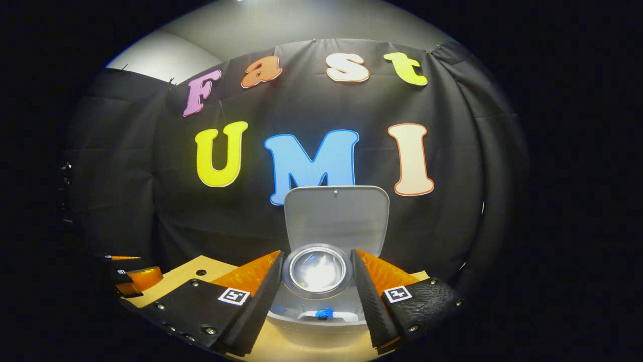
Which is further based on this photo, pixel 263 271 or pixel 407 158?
pixel 407 158

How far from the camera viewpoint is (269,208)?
0.60 meters

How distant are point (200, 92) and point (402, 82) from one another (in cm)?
96.7

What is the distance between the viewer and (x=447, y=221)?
50.0cm

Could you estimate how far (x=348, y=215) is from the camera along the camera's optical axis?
0.921 ft

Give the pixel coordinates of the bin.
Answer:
(316,329)

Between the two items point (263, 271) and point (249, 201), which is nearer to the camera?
point (263, 271)

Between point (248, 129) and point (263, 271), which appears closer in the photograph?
point (263, 271)

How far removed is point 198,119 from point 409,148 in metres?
0.92

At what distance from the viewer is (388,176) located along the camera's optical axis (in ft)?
1.74

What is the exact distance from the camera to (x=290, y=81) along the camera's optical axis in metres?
0.55

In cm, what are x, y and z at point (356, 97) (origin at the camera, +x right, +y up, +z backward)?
(15.2, 38.5, -53.1)

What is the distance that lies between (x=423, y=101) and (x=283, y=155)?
642 millimetres

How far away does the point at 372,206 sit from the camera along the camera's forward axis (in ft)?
0.91

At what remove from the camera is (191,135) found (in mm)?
547

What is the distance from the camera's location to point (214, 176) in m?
0.57

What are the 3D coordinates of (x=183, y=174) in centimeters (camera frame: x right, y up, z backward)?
(-62.6, 5.3, -55.4)

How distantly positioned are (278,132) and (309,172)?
0.21 meters
